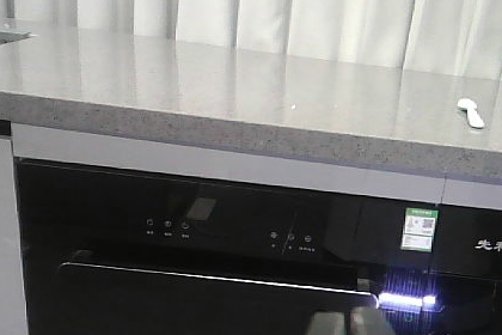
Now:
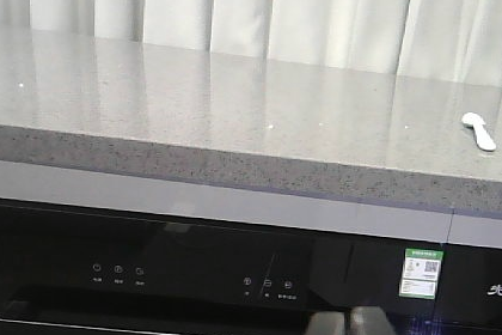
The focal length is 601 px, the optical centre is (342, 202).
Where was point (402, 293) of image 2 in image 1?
[403, 247]
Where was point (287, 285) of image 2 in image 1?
[307, 239]
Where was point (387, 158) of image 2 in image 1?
[392, 132]
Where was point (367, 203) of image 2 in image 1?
[374, 169]
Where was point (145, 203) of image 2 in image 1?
[190, 168]
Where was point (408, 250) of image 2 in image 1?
[408, 209]
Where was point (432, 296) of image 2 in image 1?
[428, 249]
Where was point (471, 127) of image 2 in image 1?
[465, 110]
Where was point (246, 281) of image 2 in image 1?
[273, 235]
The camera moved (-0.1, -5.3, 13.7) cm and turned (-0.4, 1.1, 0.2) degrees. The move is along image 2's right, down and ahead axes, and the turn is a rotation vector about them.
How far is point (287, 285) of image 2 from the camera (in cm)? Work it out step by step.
In image 1: (307, 239)
Lens distortion: small
Without the rotation = (307, 239) rotated by (0.4, -1.1, -0.2) degrees = (296, 235)
Shift in y = 235 - 285 = -50 px
Pixels from centre = 235 - 202 = 33 px
Depth = (focal length * move down - pixels from centre * move ahead) / shift = (601 * (-5.3) - 33 * 13.7) / (-50) = (-3185.3 - 452.1) / (-50) = -3637.4 / (-50) = 72.7 cm
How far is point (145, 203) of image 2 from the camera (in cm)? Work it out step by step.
In image 1: (190, 168)
Lens distortion: small
Without the rotation = (190, 168) rotated by (0.4, -1.1, -0.2) degrees = (177, 164)
Shift in y = 164 - 203 = -39 px
Pixels from centre = 164 - 202 = -38 px
Depth = (focal length * move down - pixels from centre * move ahead) / shift = (601 * (-5.3) - (-38) * 13.7) / (-39) = (-3185.3 - (-520.6)) / (-39) = -2664.7 / (-39) = 68.3 cm
